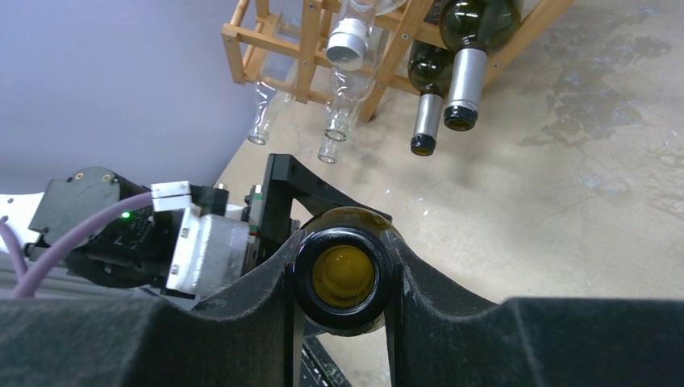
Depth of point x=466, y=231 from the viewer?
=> 422mm
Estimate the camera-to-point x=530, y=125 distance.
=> 422mm
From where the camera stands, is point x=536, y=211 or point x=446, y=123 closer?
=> point x=446, y=123
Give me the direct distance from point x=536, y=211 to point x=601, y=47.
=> 211mm
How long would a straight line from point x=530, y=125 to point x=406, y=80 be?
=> 165mm
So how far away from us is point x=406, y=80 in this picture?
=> 468mm
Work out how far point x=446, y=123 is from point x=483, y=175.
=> 155mm
